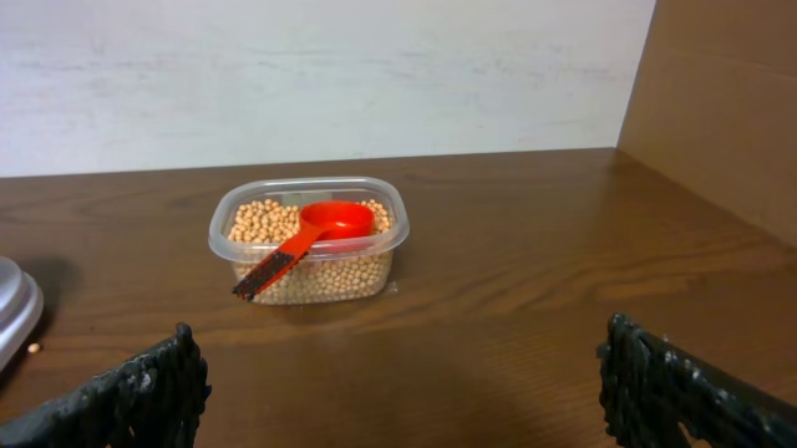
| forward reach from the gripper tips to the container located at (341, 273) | 20.4cm |
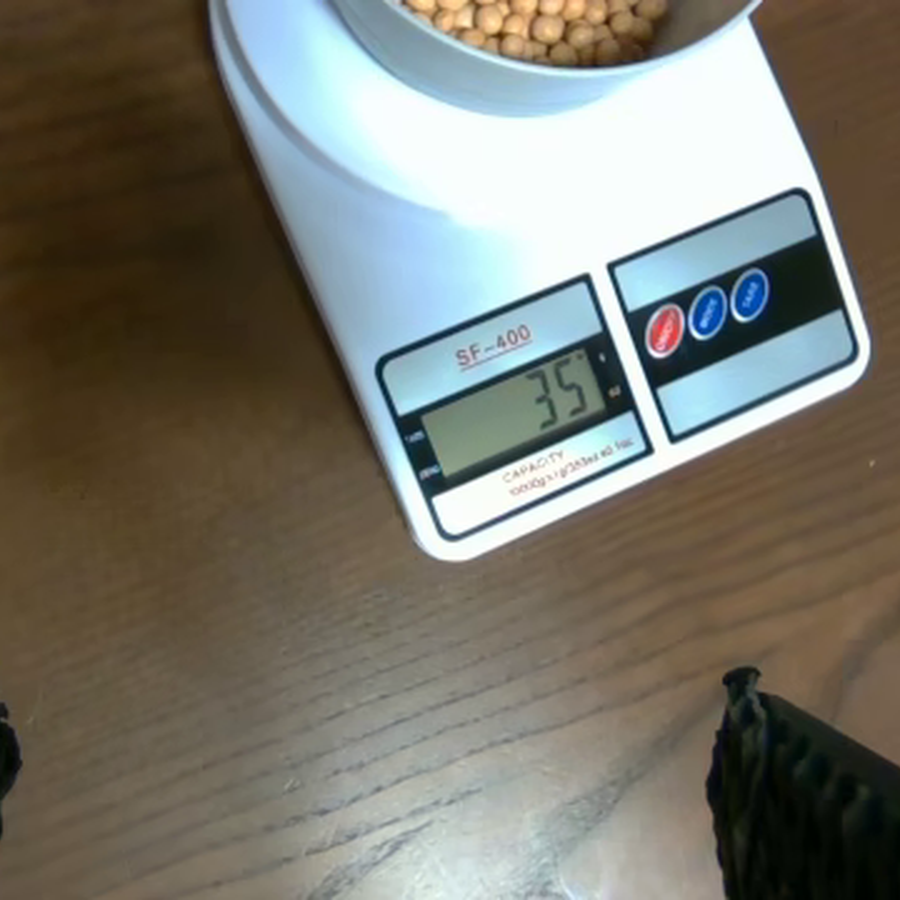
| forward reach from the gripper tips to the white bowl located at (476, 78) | 12.0cm |
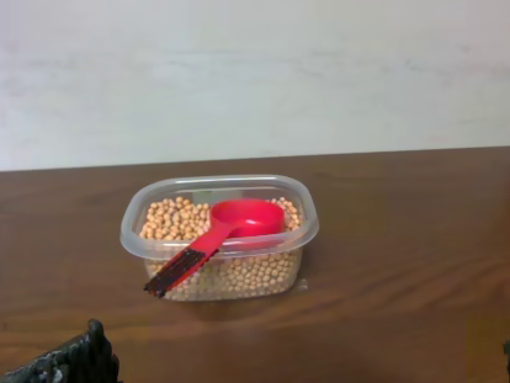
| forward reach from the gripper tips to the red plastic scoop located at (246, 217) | 25.5cm |
